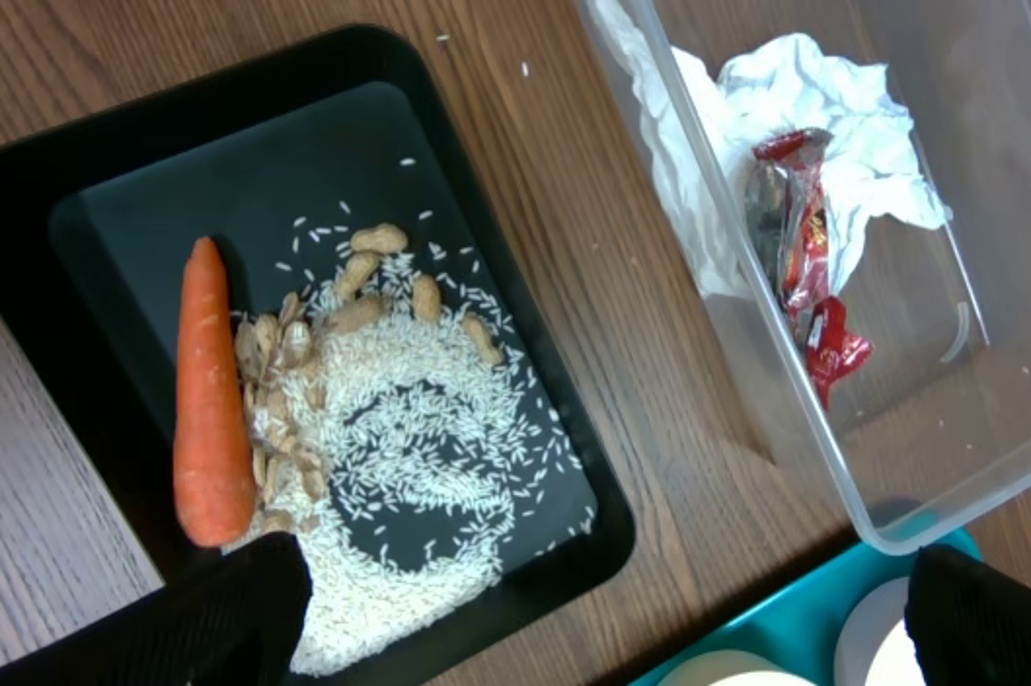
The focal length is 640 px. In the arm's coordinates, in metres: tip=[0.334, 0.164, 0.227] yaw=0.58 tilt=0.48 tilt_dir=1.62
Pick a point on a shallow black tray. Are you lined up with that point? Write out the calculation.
Shallow black tray: pixel (112, 392)
Where the gripper would land: (490, 390)
Gap right in the picture ≈ -0.164 m
Gap up in the picture ≈ 0.003 m
Picture right, in the arm's axes = (cos(yaw), sin(yaw)) = (cos(0.58), sin(0.58)) = (0.836, 0.548)
Picture up, in the arm's axes = (-sin(yaw), cos(yaw)) = (-0.548, 0.836)
Move = gap right × picture right + gap up × picture up = -0.164 × (0.836, 0.548) + 0.003 × (-0.548, 0.836) = (-0.139, -0.087) m
Target = tip + move = (0.334, 0.164) + (-0.139, -0.087) = (0.195, 0.077) m
Length of the move = √((-0.139)² + (-0.087)²) = 0.164 m
Lined up (within 0.02 m)? 0.164 ≥ 0.02, so no
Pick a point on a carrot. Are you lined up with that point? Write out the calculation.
Carrot: pixel (215, 490)
Where the gripper would land: (490, 390)
Gap right in the picture ≈ -0.118 m
Gap up in the picture ≈ -0.038 m
Picture right, in the arm's axes = (cos(yaw), sin(yaw)) = (cos(0.58), sin(0.58)) = (0.836, 0.548)
Picture up, in the arm's axes = (-sin(yaw), cos(yaw)) = (-0.548, 0.836)
Move = gap right × picture right + gap up × picture up = -0.118 × (0.836, 0.548) + (-0.038) × (-0.548, 0.836) = (-0.078, -0.096) m
Target = tip + move = (0.334, 0.164) + (-0.078, -0.096) = (0.256, 0.068) m
Length of the move = √((-0.078)² + (-0.096)²) = 0.124 m
Lined up (within 0.02 m)? 0.124 ≥ 0.02, so no
